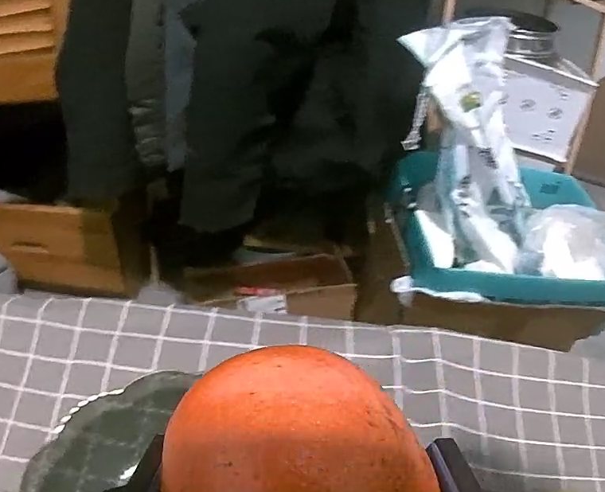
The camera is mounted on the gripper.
[INFO] estimated depth of the plate seen at (81, 458) (inches): 12
[INFO] 3D dist the plate seen at (81, 458) to the orange seen at (300, 486) (inches): 13
[INFO] lens-to-pixel (567, 165) distance (inches): 32
[INFO] distance from camera to the orange seen at (300, 486) (inches): 3
